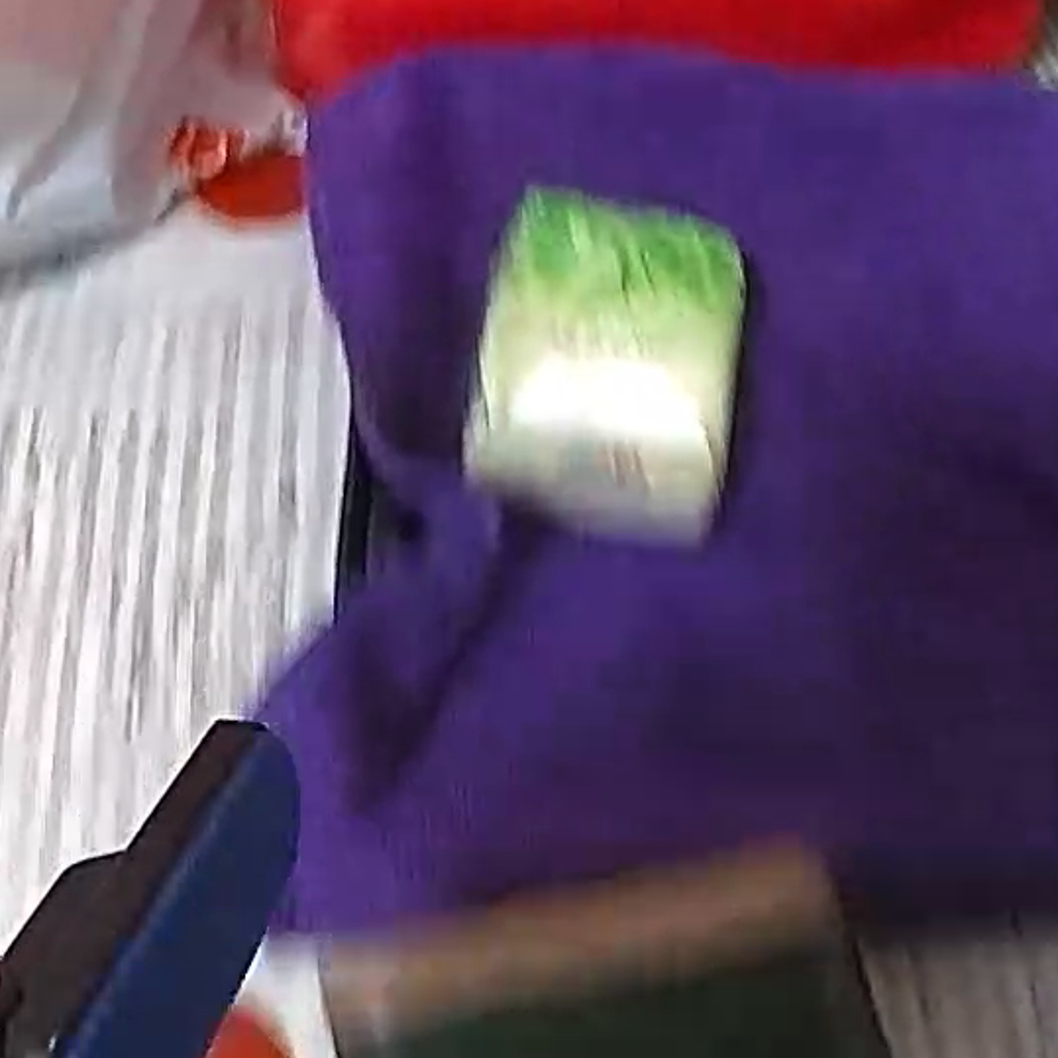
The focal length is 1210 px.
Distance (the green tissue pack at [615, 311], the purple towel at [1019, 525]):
108 mm
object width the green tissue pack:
56 mm
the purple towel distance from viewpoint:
282 mm
